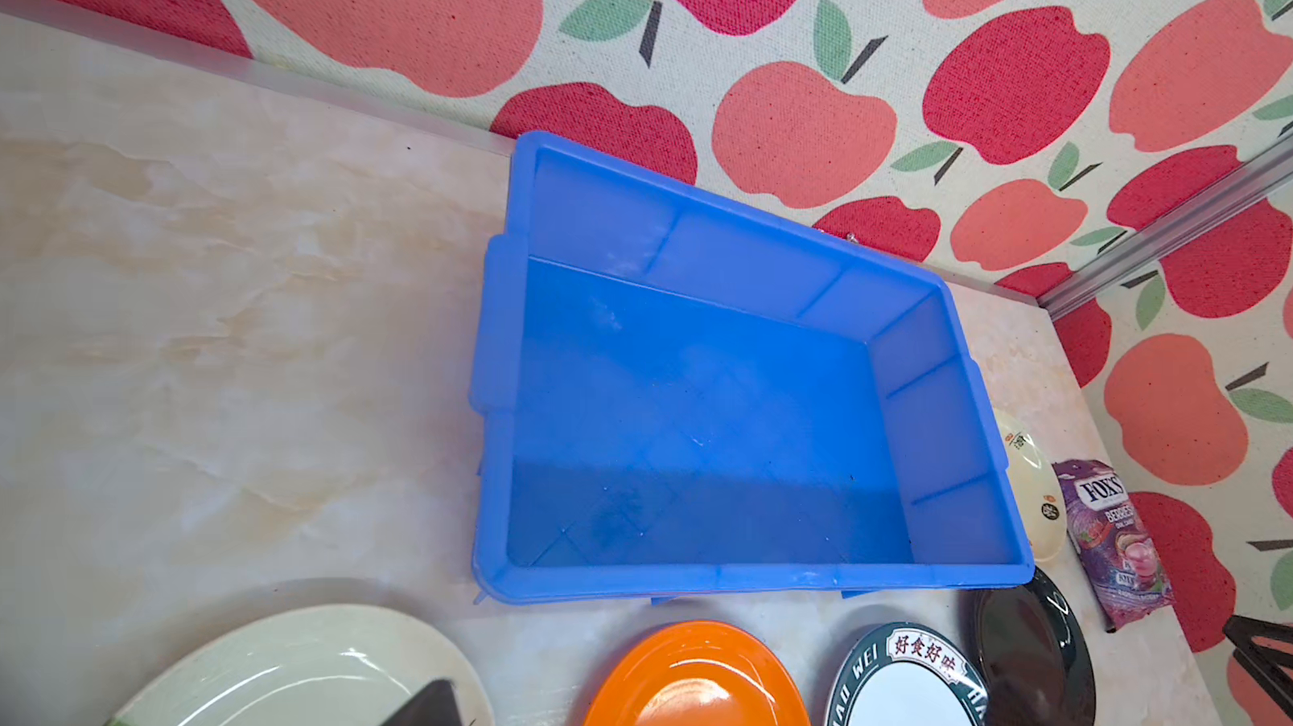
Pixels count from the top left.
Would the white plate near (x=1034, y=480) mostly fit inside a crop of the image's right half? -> yes
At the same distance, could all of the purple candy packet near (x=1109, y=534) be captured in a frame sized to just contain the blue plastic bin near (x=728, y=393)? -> yes
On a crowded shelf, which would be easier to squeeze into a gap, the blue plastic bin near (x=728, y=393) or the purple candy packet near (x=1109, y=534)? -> the purple candy packet
